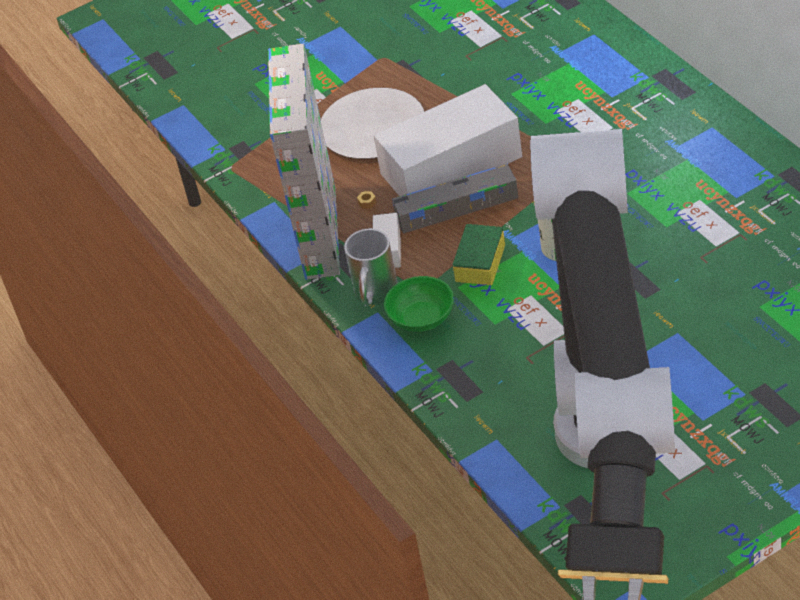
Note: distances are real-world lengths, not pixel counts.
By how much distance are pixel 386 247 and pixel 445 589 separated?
2.635ft

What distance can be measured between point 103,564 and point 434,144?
3.538 feet

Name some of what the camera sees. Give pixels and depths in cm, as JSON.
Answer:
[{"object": "nut", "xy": [368, 198], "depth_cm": 311.8}, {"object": "sponge", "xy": [479, 254], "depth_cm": 294.3}]

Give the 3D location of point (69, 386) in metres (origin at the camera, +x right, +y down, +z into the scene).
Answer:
(-0.641, 0.168, 3.773)

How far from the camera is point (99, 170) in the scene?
257.9cm

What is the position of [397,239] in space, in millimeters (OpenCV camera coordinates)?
(-4, -93, 2994)

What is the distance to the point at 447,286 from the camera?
9.553ft

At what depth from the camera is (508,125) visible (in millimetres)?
3082

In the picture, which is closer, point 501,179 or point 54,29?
point 501,179

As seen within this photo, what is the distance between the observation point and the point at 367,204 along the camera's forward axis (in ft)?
10.168

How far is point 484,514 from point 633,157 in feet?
2.582

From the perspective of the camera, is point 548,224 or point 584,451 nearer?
point 584,451

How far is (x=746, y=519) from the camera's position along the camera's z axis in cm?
258.3

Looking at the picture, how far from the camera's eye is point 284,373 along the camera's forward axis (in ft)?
12.640

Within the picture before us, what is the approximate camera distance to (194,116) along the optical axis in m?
3.327

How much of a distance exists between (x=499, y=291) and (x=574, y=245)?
1.989ft

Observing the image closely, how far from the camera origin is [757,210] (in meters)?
2.984

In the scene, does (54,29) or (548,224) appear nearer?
(548,224)
